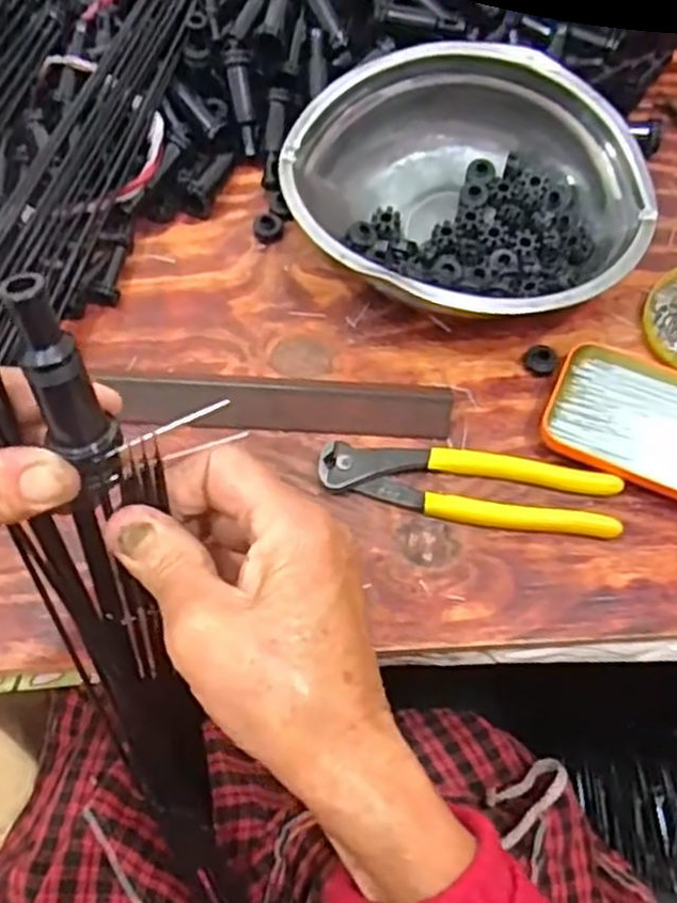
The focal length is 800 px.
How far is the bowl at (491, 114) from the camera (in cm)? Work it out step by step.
Edge pixels: (279, 180), (653, 180)
Real span ≈ 23.1 cm
Span in the image = 653 − 279 = 374 px
Depth = focal length × real span ÷ span in the image = 800 × 23.1 ÷ 374 = 49.4 cm
